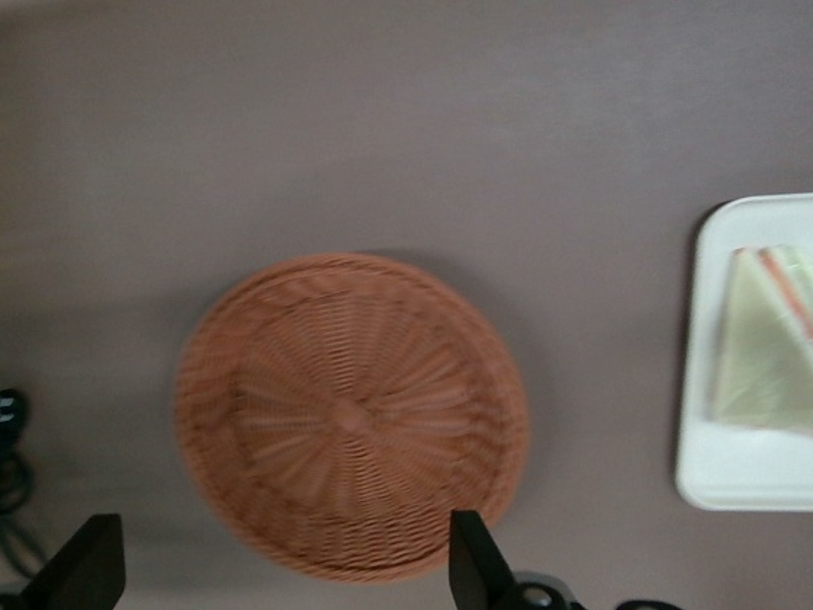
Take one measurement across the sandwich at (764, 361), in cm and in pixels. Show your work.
Actual span ≈ 15.3 cm
Edge pixels: (764, 248), (764, 428)
Span in pixels = 428 - 248 = 180 px
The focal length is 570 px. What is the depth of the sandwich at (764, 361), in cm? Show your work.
Depth = focal length · actual span / span in pixels = 570 · 15.3 / 180 = 48.5 cm
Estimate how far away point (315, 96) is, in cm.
45.4
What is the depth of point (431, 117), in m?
0.447
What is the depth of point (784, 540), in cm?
50.1
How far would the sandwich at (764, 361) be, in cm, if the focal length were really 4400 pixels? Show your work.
Depth = focal length · actual span / span in pixels = 4400 · 15.3 / 180 = 374.0 cm
